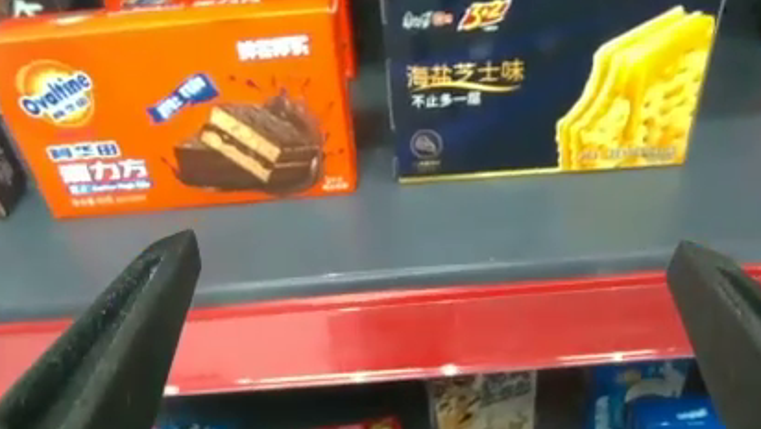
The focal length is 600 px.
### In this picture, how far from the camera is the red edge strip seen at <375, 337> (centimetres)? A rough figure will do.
28

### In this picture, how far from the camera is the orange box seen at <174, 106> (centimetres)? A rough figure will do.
30

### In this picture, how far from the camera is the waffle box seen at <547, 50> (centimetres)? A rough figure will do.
30

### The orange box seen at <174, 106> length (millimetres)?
174

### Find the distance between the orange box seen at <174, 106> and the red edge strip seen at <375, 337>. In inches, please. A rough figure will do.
6

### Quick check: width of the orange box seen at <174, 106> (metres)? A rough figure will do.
0.10

